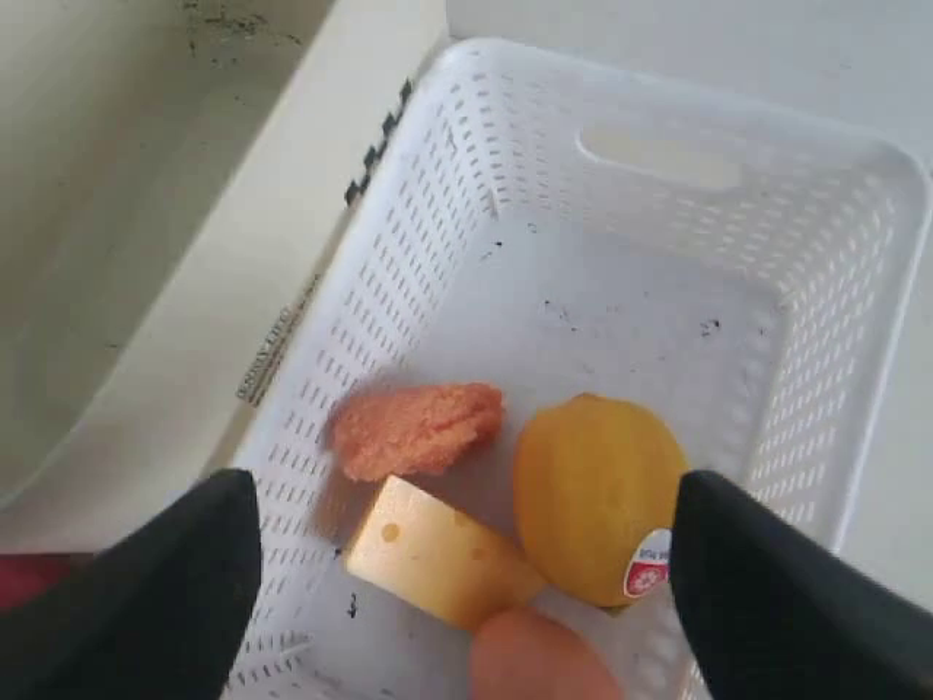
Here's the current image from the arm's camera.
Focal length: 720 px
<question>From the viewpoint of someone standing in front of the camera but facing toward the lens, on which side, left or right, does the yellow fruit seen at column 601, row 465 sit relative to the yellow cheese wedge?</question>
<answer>left</answer>
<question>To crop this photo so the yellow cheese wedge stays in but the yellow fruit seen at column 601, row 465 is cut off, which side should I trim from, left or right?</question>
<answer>right</answer>
